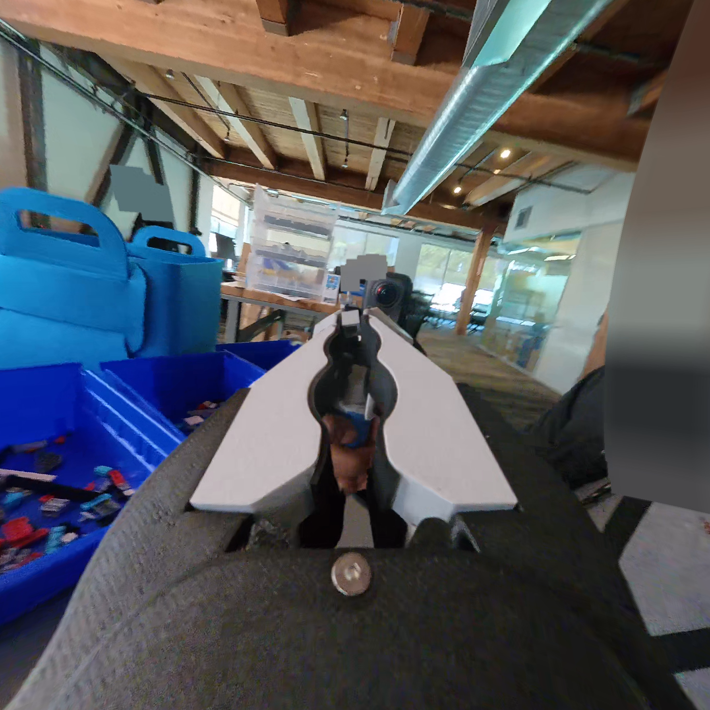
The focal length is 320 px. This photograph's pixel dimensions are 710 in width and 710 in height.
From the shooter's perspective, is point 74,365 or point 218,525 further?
point 74,365

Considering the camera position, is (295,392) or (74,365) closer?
(295,392)

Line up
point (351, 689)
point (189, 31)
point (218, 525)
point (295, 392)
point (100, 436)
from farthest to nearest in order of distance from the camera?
point (189, 31) > point (100, 436) > point (295, 392) > point (218, 525) > point (351, 689)

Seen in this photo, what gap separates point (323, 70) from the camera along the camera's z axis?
10.336ft

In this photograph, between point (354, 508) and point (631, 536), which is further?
point (354, 508)

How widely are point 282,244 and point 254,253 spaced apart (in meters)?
0.152

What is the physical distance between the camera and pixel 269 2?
2.715 m

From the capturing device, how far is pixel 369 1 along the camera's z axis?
9.516ft

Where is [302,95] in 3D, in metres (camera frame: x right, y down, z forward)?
(-0.552, -2.710, 3.364)

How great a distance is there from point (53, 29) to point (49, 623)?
16.552 ft

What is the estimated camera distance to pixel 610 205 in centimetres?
429.4

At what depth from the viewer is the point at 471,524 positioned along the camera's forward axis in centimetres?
6.1

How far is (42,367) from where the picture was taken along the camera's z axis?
1.360ft

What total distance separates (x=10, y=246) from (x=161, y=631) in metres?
0.678

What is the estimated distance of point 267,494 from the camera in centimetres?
6.5

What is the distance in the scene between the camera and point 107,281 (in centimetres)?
48.8

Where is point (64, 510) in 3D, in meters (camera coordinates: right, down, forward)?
(-0.306, 0.164, 0.331)

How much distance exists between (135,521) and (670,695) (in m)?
0.086

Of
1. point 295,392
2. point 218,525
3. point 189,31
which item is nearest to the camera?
point 218,525

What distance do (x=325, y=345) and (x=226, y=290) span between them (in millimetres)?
1669

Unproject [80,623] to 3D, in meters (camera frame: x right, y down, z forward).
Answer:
(-0.042, 0.041, 0.048)

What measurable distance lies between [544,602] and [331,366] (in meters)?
0.075

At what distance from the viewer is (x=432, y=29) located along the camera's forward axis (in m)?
3.051
